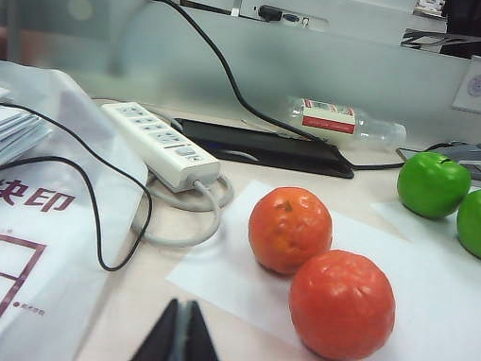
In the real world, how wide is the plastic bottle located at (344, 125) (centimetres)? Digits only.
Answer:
5.9
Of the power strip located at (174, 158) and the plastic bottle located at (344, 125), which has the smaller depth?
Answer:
power strip
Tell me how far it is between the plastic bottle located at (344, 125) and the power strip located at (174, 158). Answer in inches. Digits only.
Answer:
11.9
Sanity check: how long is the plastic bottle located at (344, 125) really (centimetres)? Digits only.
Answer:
19.7
